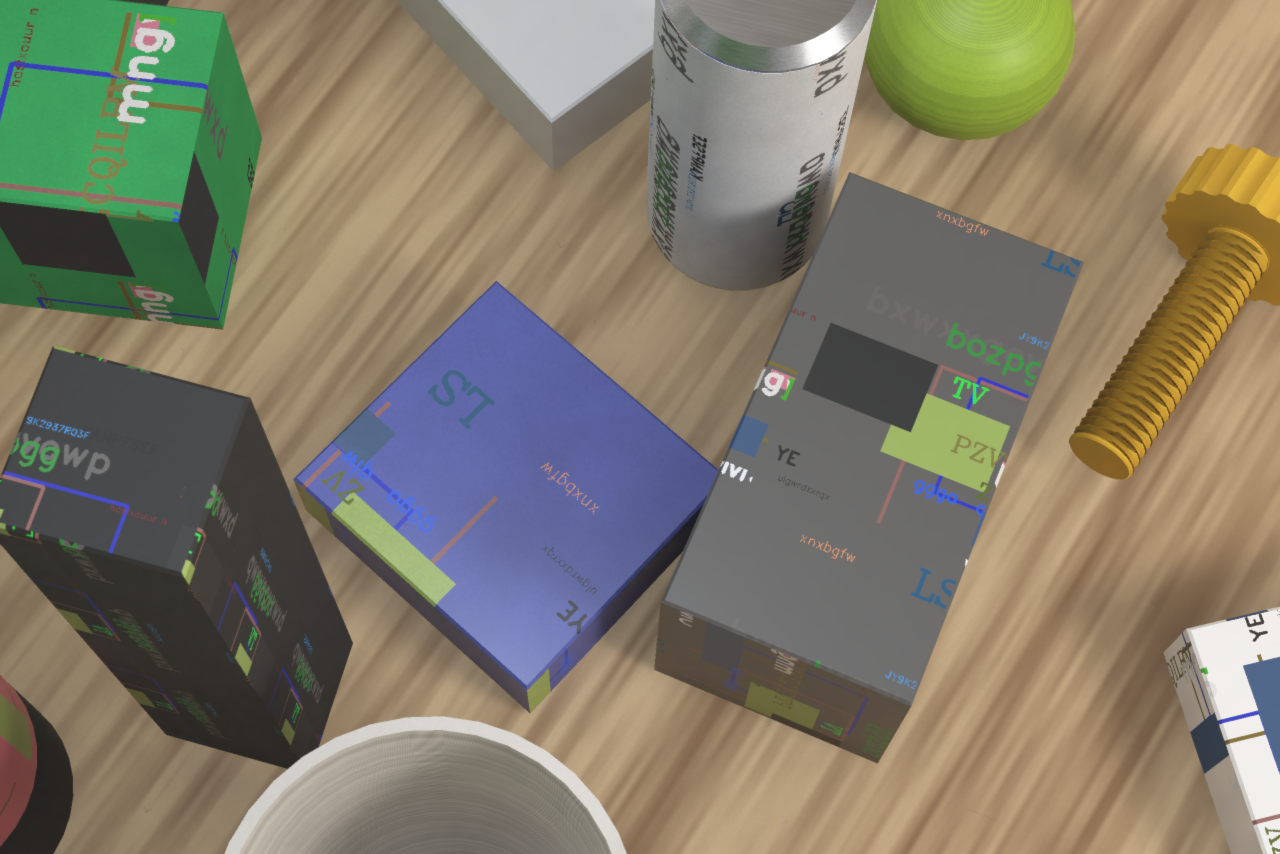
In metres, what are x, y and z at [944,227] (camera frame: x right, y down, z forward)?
(0.079, -0.052, 0.562)

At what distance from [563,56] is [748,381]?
107mm

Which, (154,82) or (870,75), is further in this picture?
(870,75)

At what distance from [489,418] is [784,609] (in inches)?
4.20

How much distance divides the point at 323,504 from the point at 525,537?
0.054 m

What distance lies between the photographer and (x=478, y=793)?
0.507 meters

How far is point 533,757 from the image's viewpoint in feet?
1.541

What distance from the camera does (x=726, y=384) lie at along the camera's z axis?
2.032 ft

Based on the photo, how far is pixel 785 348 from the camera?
549mm

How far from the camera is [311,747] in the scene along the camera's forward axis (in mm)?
570

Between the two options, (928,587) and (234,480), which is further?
(928,587)

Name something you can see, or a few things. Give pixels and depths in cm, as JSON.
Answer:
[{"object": "box", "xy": [863, 468], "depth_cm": 53.8}]

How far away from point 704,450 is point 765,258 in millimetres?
57

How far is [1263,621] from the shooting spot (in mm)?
570

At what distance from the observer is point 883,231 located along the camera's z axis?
1.840 feet

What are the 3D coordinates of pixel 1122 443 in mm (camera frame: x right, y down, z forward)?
(129, 4, 582)

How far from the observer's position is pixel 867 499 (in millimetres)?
535

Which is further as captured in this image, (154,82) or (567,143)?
(567,143)
